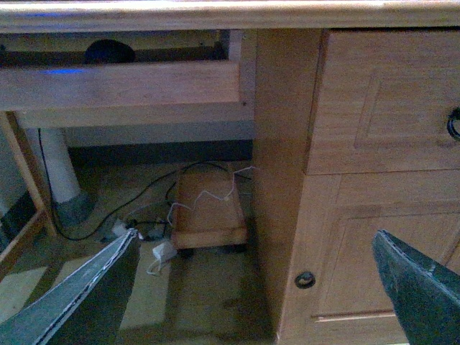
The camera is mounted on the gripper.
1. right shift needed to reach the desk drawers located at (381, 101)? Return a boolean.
True
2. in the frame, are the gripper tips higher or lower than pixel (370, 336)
Higher.
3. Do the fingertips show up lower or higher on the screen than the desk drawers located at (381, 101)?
Lower.
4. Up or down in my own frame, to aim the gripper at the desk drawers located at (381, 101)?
Down.
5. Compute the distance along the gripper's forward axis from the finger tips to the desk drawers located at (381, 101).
Approx. 11.7 in.
